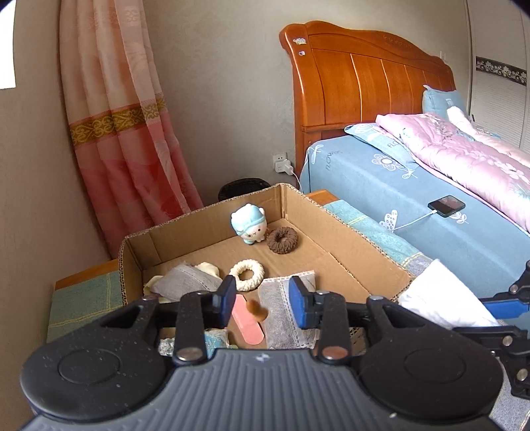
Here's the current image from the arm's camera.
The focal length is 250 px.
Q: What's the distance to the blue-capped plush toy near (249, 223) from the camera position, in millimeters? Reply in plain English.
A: The blue-capped plush toy near (249, 223) is at a depth of 327 mm.
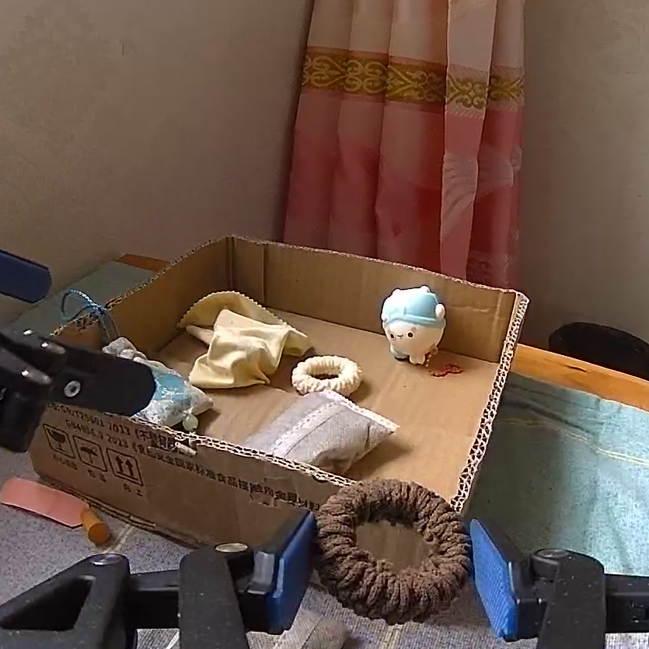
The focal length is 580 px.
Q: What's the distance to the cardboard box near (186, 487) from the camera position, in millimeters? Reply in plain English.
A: The cardboard box near (186, 487) is at a depth of 261 mm.
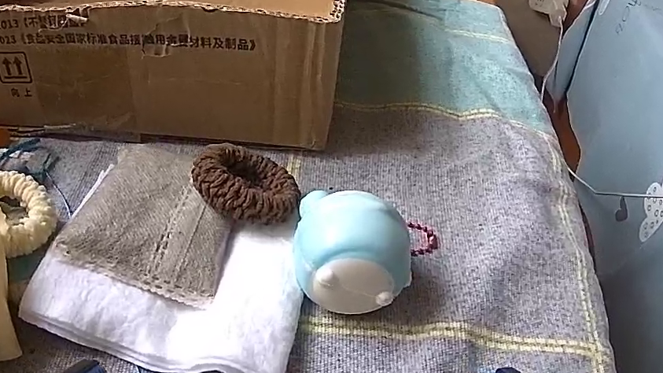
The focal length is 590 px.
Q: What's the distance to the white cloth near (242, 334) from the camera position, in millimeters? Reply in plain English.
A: The white cloth near (242, 334) is at a depth of 214 mm.
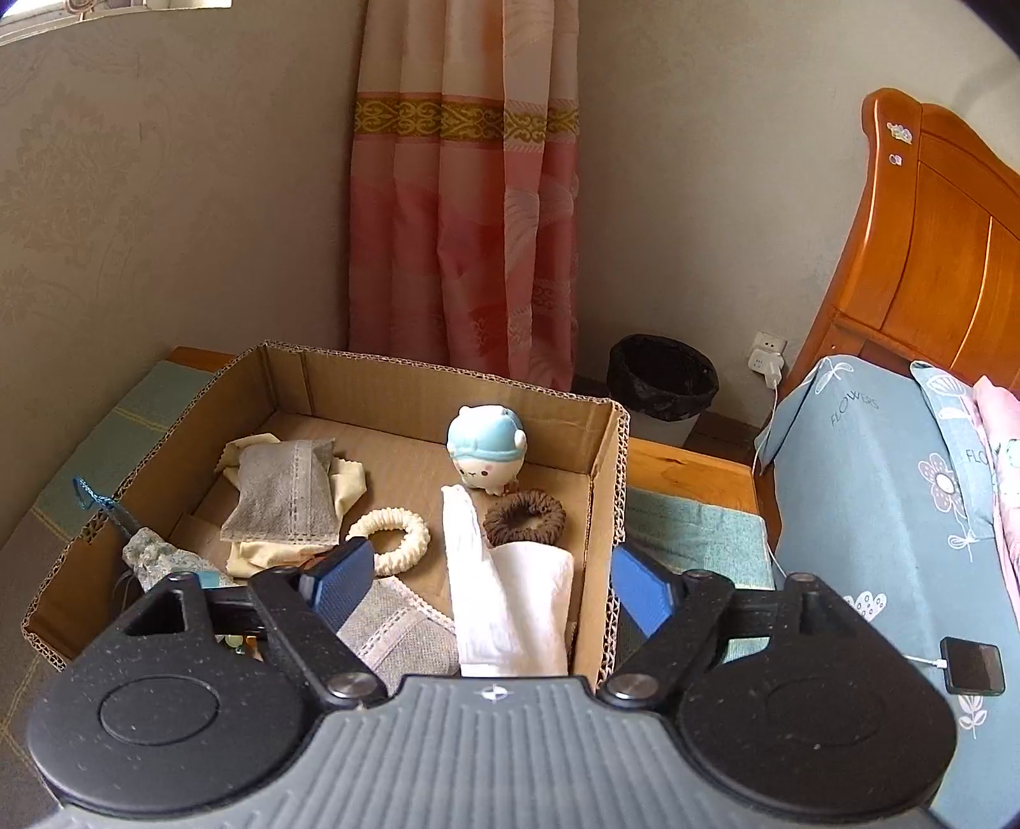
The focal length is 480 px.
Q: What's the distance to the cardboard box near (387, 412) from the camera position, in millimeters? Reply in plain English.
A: The cardboard box near (387, 412) is at a depth of 319 mm.
